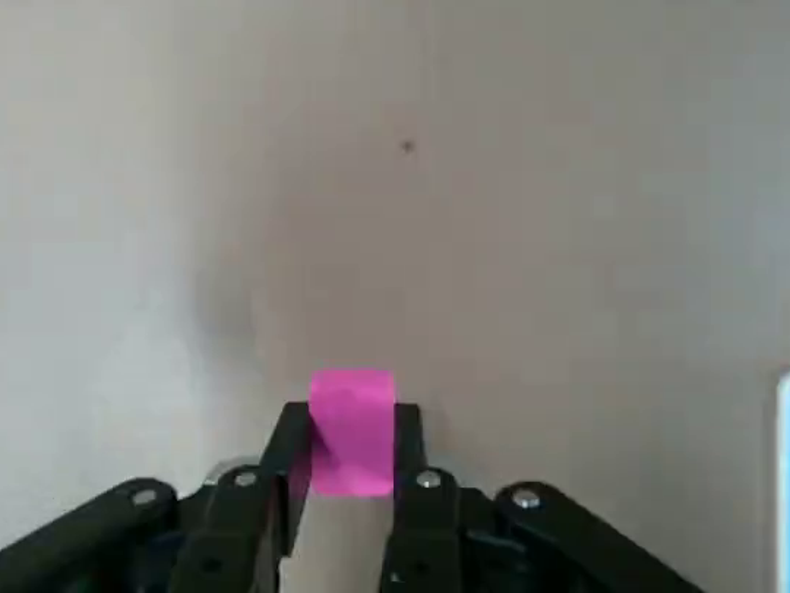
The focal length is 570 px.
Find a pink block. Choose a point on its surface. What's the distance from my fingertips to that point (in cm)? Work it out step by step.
Where the fingertips would meet: at (354, 434), depth ≈ 15.6 cm
Pink block: at (354, 398), depth ≈ 14.7 cm
Forward = object depth − fingertip depth = 14.7 − 15.6 = -0.9 cm
Right of the fingertips ≈ 0.1 cm
Down from the fingertips ≈ -1.2 cm
Distance = √(forward² + right² + down²) = √((-0.9)² + 0.1² + (-1.2)²) = 1.5 cm
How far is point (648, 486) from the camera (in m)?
0.225
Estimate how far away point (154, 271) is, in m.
0.208
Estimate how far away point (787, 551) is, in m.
0.225
